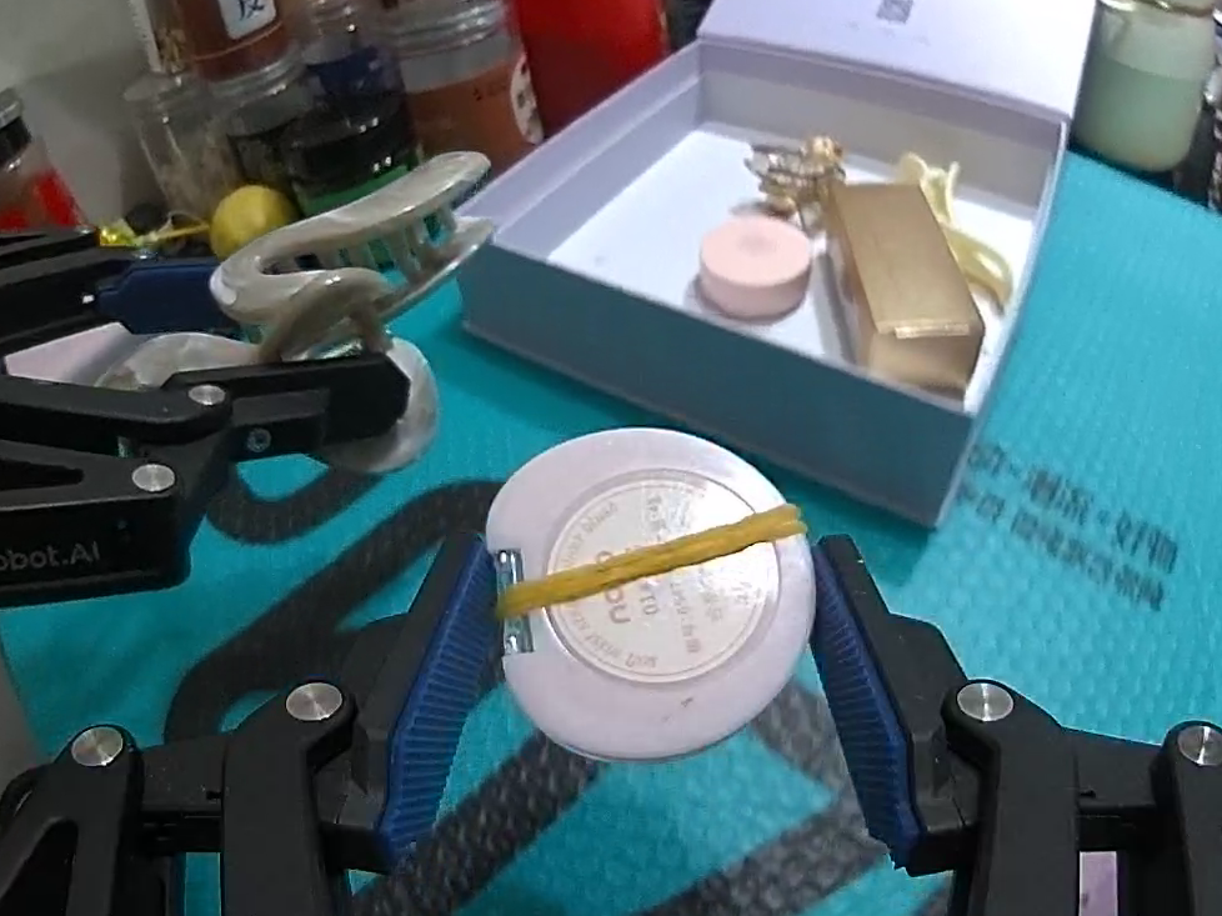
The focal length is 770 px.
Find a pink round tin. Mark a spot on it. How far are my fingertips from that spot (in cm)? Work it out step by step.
Where the fingertips would meet: pixel (656, 558), depth ≈ 12.9 cm
Pink round tin: pixel (754, 270), depth ≈ 32.2 cm
Ahead = object depth - fingertip depth = 32.2 - 12.9 = 19.3 cm
Right of the fingertips ≈ 4.3 cm
Down from the fingertips ≈ -6.8 cm
Distance = sqrt(ahead^2 + right^2 + down^2) = sqrt(19.3^2 + 4.3^2 + (-6.8)^2) = 20.9 cm
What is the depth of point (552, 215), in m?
0.368
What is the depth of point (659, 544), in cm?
11.4
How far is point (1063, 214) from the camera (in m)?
0.371
